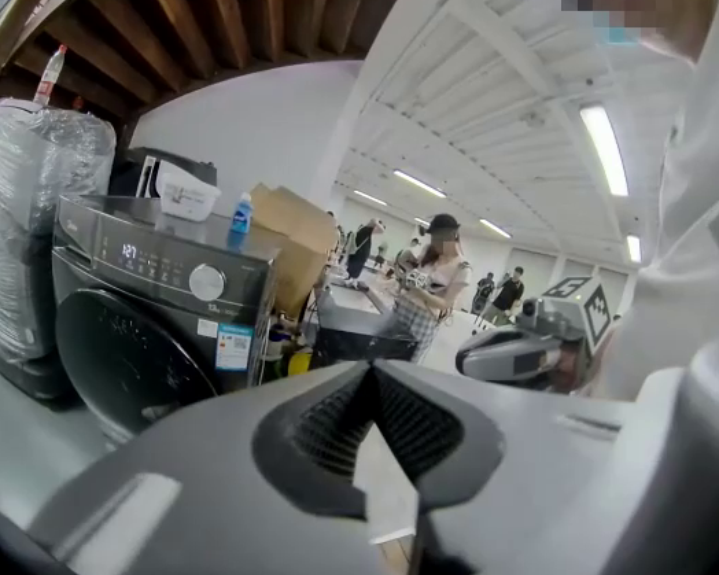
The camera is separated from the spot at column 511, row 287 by 3.78m.
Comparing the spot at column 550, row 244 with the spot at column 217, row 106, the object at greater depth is the spot at column 550, row 244.
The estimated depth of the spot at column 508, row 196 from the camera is 3.02m.
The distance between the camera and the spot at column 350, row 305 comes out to 1.22m.
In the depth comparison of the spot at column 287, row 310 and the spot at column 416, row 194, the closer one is the spot at column 287, row 310.
